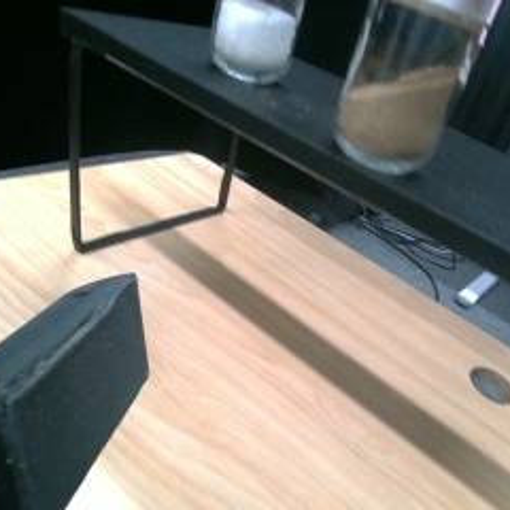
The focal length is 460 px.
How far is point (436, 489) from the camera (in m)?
0.299
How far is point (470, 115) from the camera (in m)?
2.008
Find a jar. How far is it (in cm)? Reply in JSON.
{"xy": [421, 35], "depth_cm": 20.7}
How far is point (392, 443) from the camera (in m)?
0.320
